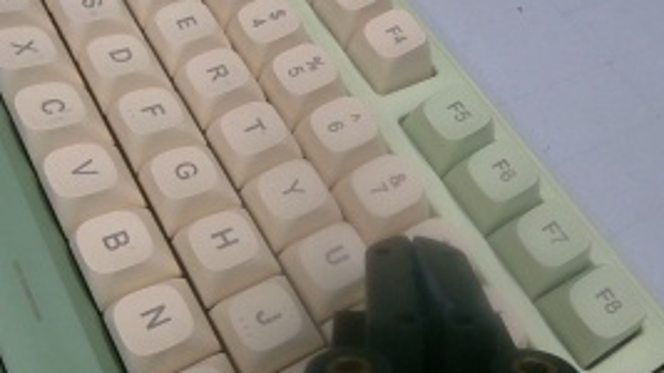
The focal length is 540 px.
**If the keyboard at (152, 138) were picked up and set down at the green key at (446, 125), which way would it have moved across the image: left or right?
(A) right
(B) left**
(A)

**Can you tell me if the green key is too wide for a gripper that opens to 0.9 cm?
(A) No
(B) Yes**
(B)

